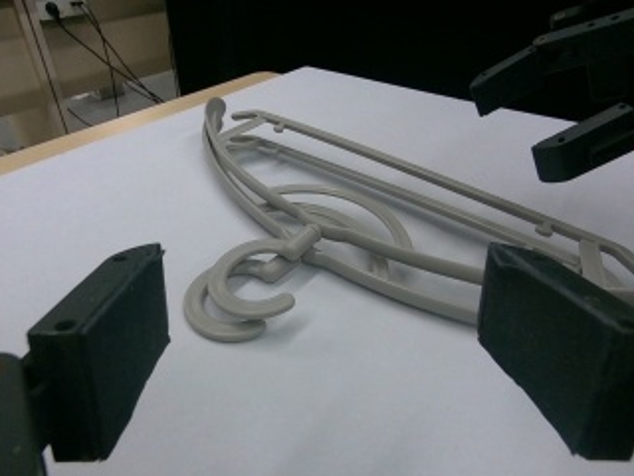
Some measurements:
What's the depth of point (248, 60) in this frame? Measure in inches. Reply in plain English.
The camera is 54 inches from point (248, 60).
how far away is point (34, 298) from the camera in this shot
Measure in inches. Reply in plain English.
I'd say 10 inches.
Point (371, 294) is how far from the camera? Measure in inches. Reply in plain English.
The depth is 11 inches.
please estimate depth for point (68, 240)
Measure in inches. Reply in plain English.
Looks like 12 inches.
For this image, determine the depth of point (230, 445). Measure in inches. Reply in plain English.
The camera is 7 inches from point (230, 445).
